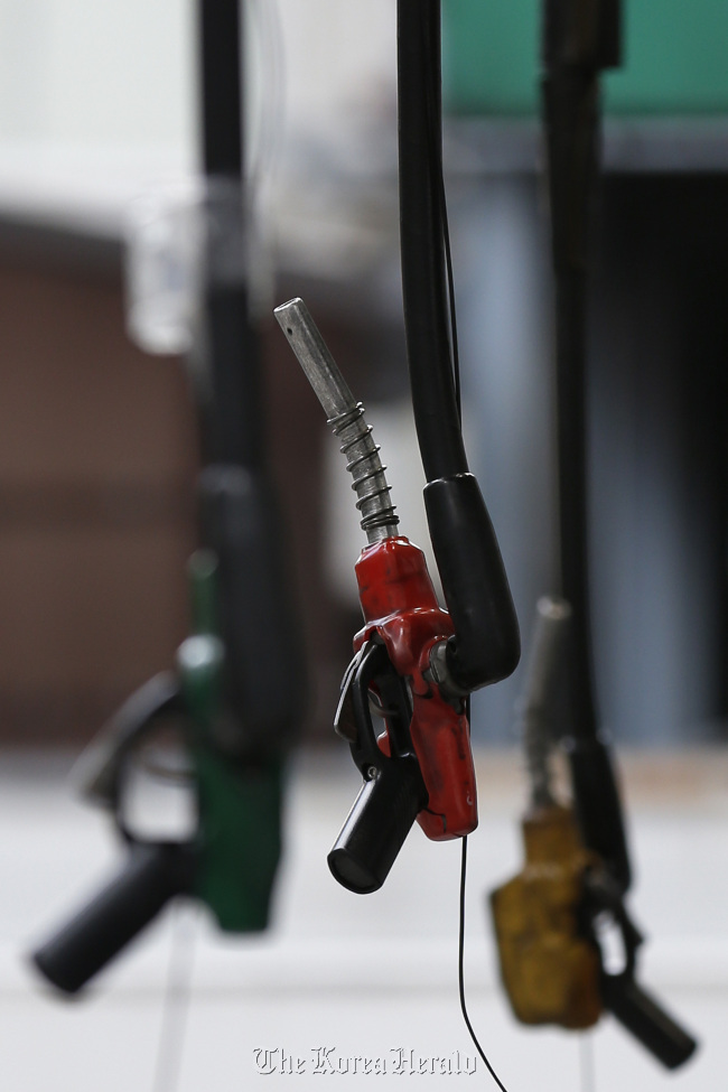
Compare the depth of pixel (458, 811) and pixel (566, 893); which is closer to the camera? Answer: Pixel (458, 811).
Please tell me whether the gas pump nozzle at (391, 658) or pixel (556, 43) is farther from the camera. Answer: Pixel (556, 43).
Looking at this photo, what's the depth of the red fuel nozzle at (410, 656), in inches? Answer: About 43.2 in.
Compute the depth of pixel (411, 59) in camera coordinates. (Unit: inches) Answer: About 42.7 in.
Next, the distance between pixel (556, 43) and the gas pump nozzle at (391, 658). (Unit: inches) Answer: About 22.0 in.
